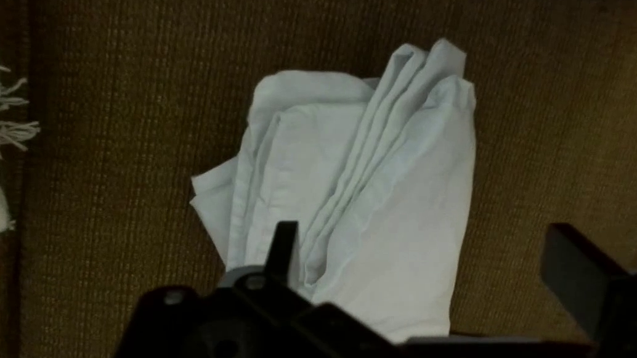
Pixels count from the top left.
Prompt: Tell me how far into the scene the spot at x=250, y=280 sits, measured from the camera. In metres, please. No need to be exact.
Response: 0.11

Prompt: Tell me how far into the scene the spot at x=365, y=304 sits, measured from the camera. In metres, please. No need to be exact.
Response: 0.27

Prompt: Tell me how far into the scene the spot at x=63, y=57 sits, measured from the camera. In metres, please. No need to be exact.
Response: 0.26

Prompt: Tell me how far into the scene the spot at x=100, y=77 sits, measured from the camera. In metres, please. No need to be exact.
Response: 0.26

